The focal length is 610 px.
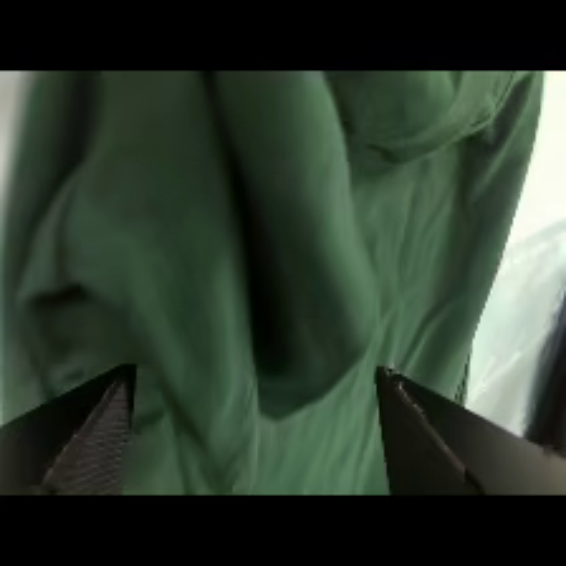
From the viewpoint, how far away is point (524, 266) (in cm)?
50.2

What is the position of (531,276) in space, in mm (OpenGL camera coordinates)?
(231, 14, -523)

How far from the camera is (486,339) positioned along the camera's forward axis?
1.632 feet

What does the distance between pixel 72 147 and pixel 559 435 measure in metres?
0.689

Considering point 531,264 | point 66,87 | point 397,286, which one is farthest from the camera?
point 531,264

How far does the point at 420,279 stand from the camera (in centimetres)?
36.7

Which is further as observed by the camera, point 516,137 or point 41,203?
point 516,137

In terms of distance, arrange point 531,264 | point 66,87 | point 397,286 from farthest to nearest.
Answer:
point 531,264 → point 397,286 → point 66,87

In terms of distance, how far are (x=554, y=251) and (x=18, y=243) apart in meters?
0.492

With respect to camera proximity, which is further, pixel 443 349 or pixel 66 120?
pixel 443 349

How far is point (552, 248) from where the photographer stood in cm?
53.6

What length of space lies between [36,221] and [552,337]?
0.587 m

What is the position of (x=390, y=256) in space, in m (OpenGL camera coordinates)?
(0.069, 0.020, -0.334)

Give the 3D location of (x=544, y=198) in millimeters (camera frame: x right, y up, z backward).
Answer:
(222, 75, -480)

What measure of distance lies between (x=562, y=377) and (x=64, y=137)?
0.665 meters

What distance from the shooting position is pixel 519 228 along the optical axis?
1.524ft

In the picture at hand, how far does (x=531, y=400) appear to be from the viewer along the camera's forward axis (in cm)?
66.1

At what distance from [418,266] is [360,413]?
0.309 feet

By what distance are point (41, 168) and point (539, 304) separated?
0.505m

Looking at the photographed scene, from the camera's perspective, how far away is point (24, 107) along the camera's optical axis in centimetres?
16.7

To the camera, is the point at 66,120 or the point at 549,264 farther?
the point at 549,264

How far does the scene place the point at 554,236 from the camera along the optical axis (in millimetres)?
529

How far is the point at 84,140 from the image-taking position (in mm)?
183
